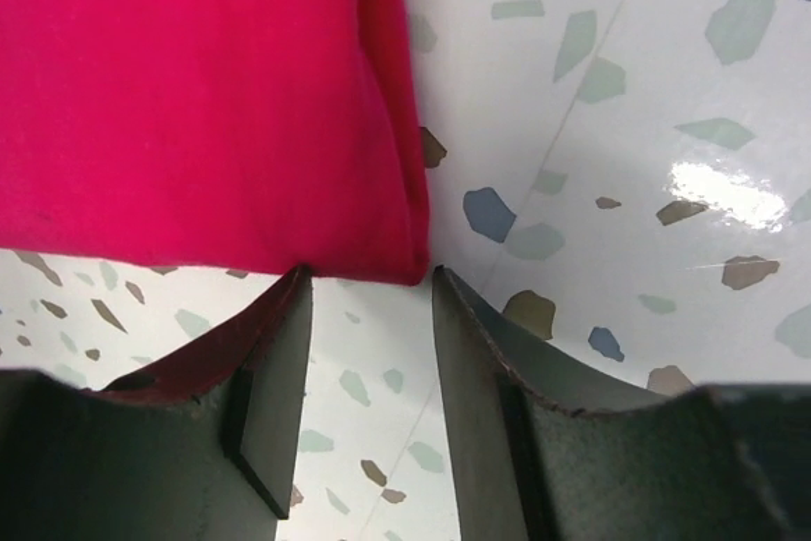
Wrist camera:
Which side would I find the red cloth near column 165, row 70 on relative to my fingers, left or right?
Options: left | right
Answer: left
Please report the distance between the lens and the red cloth.
Options: 87mm | 315mm | 133mm | 205mm
Answer: 133mm
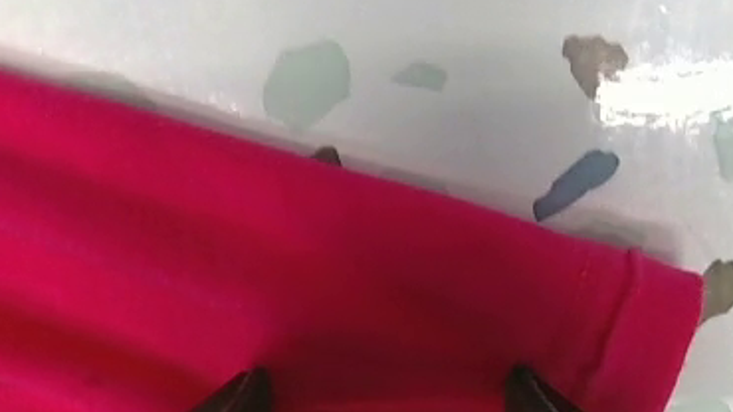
Which side would I find the red cloth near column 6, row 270 on relative to my fingers, left or right?
Options: left | right
Answer: left
Please report the distance between the lens and the red cloth.
Options: 143mm | 65mm
Answer: 143mm
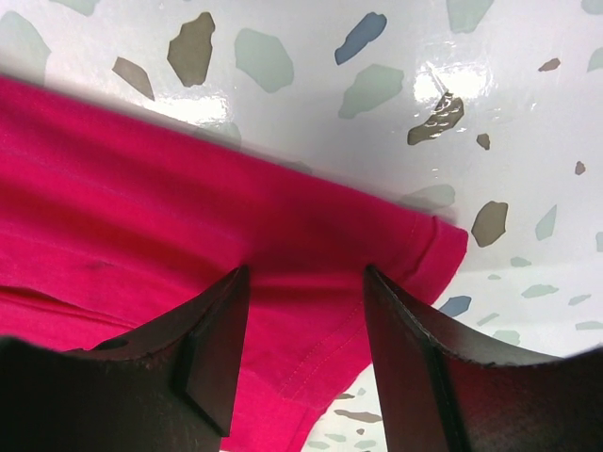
Which side would I find the red cloth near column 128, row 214 on relative to my fingers, left or right?
Options: right | left
Answer: left
Please report the distance between the lens and the red cloth.
Options: 282mm | 139mm
Answer: 139mm
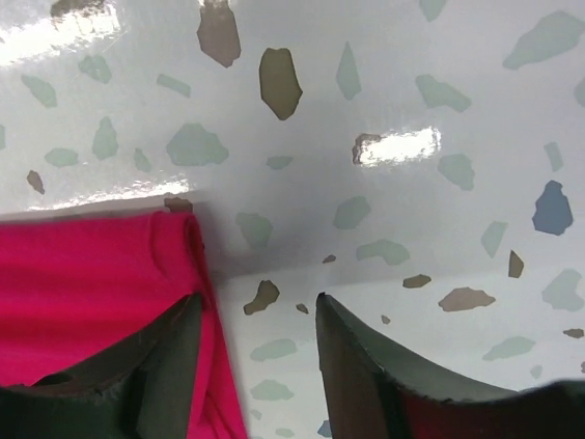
Which side would I find the red cloth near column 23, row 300 on relative to my fingers, left or right?
Options: left | right
Answer: left
Please report the distance between the lens and the red cloth.
Options: 268mm | 162mm | 443mm
Answer: 162mm
